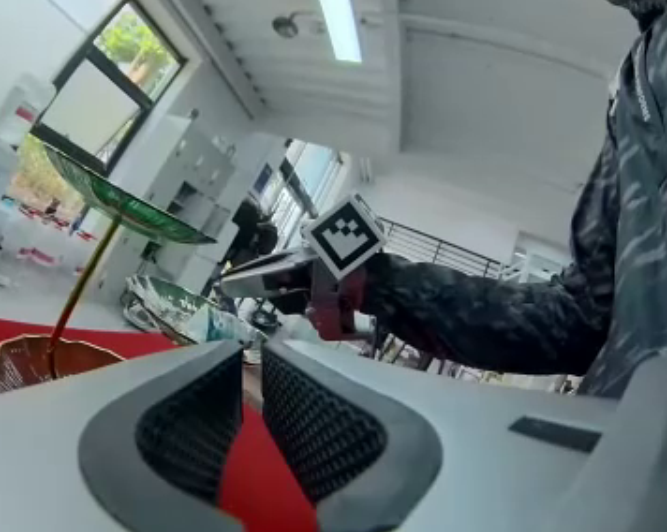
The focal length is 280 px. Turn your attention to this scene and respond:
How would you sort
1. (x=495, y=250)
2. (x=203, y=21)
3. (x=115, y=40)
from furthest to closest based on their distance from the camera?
1. (x=495, y=250)
2. (x=203, y=21)
3. (x=115, y=40)

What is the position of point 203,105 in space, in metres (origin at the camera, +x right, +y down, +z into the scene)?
(-1.359, -1.719, 2.495)

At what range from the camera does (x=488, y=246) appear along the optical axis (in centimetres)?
585.4

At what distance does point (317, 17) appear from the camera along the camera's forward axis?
1747 mm

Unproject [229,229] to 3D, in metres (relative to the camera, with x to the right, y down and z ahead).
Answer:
(-1.198, -0.401, 3.130)

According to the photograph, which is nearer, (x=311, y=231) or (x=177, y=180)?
(x=311, y=231)

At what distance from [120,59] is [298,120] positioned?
7.188 ft

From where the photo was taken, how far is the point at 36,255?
4.707 feet

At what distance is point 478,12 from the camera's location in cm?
132.1

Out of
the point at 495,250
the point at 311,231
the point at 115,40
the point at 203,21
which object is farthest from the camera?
the point at 495,250

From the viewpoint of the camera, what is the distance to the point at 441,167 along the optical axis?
2.89 meters

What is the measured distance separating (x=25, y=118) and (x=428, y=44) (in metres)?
2.87

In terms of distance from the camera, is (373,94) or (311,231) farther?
(373,94)

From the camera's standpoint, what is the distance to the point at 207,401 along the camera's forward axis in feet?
0.31

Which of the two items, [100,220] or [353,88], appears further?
[353,88]

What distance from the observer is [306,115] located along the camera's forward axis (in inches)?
125.86

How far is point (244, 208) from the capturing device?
11.502 feet

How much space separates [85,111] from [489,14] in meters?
3.30

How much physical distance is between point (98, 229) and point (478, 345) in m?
2.83

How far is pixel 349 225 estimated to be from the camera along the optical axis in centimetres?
28.6

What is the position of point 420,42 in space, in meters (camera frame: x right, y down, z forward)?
(0.739, -1.562, 1.700)

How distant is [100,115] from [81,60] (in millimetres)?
560

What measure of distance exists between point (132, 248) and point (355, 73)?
8.641 feet
